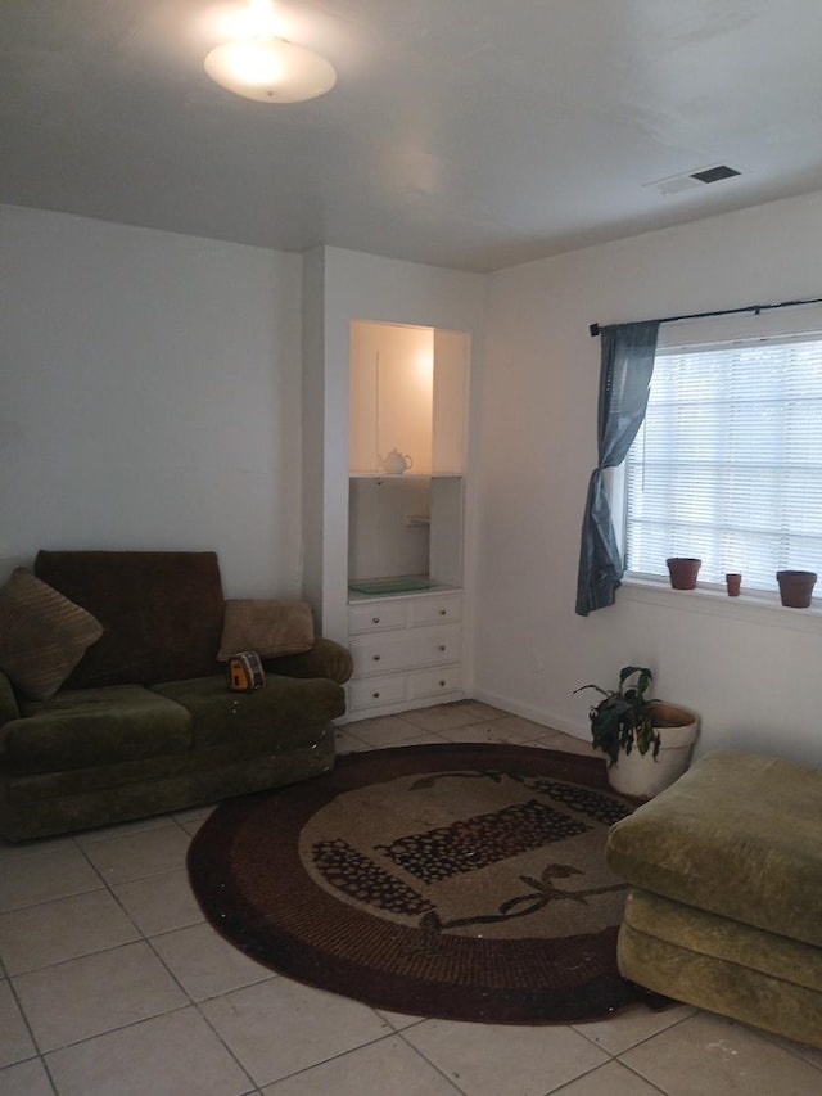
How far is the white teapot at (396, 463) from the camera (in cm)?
487.5
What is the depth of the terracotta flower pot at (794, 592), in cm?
344.9
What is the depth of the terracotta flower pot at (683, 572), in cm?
388.5
